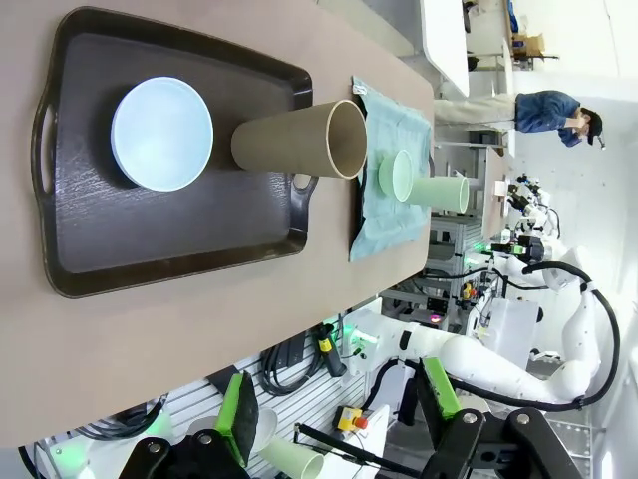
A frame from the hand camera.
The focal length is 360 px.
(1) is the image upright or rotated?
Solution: It's rotated sideways, with the standing person appearing horizontal.
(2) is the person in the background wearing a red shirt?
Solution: No, the shirt is blue.
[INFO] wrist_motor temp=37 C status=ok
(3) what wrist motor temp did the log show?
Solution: The log shows the wrist motor at 37 C.
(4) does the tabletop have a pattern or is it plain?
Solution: The tabletop is plain, with no obvious pattern.
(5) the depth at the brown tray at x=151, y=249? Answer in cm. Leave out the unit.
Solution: 40.8
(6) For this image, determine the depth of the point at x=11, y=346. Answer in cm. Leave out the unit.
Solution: 26.2
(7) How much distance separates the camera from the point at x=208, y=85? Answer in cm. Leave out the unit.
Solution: 43.8
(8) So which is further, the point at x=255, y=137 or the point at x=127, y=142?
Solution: point at x=255, y=137
